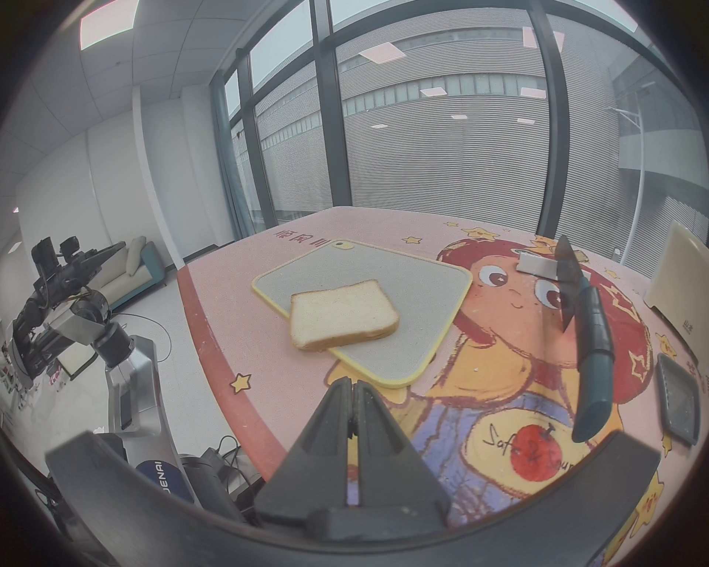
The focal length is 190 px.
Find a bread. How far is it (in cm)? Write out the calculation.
Pixel: (350, 313)
Opposite edges: (290, 325), (393, 306)
Apparent size = √((393 − 290)² + (325 − 306)²) = 105 px
True size ≈ 9.9 cm
Distance from the camera = focal length × true size / apparent size = 190 × 9.9 / 105 = 17.9 cm
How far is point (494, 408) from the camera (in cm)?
9.7
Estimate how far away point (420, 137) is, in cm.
100.1
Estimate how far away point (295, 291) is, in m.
0.240
